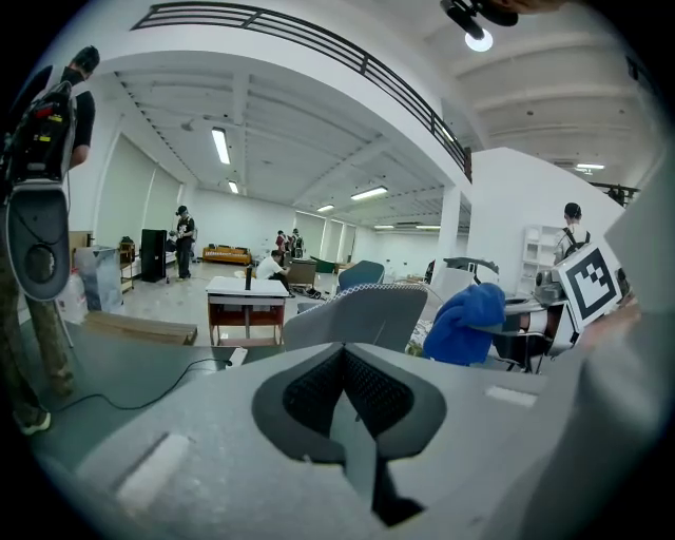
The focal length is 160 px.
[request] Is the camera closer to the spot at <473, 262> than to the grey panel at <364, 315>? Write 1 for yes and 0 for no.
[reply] 0
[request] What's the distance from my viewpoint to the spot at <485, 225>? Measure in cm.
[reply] Close to 261.7 cm.
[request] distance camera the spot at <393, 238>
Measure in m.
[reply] It's about 5.546 m away.
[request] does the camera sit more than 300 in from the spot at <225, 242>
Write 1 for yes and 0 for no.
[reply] 0
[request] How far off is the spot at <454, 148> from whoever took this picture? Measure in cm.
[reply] Around 243.0 cm.
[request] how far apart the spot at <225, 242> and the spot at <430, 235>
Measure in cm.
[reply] Straight line: 691.3 cm.
